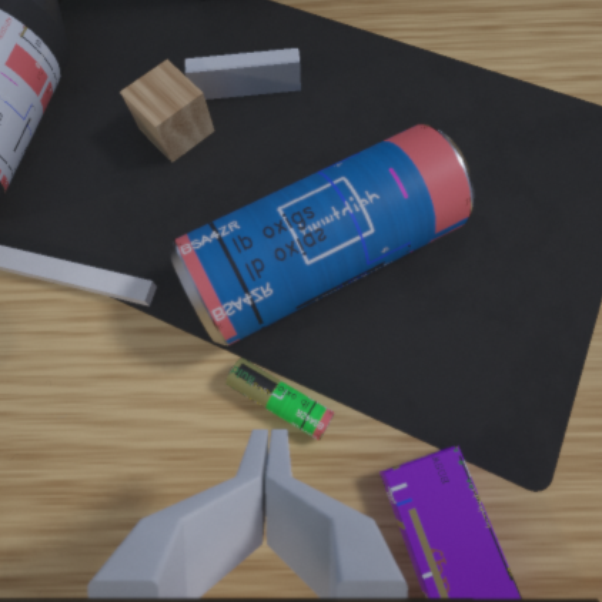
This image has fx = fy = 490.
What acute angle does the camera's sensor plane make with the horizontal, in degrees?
19°
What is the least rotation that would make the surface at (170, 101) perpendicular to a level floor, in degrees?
90°
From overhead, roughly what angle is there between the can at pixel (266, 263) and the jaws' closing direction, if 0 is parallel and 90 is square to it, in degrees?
28°
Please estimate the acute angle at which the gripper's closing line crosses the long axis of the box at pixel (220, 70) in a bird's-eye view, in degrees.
5°
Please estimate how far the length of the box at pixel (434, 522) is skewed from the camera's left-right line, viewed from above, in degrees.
72°
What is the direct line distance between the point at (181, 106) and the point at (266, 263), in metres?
0.109 m
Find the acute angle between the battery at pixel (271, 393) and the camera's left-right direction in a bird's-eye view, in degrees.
30°
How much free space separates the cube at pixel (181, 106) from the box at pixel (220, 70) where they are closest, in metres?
0.005 m
